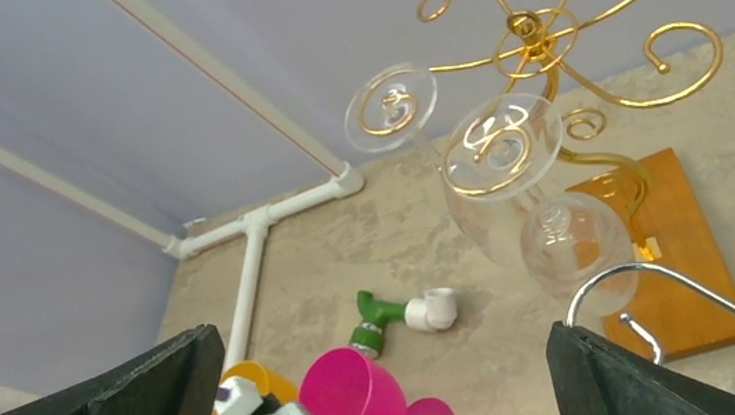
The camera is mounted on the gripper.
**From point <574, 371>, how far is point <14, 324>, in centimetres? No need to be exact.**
95cm

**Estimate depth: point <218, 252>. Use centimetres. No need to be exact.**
105cm

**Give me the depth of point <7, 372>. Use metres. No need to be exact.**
0.86m

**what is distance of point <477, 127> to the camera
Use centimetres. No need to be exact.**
33cm

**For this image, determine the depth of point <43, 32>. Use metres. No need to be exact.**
0.78m

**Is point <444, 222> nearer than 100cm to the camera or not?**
Yep

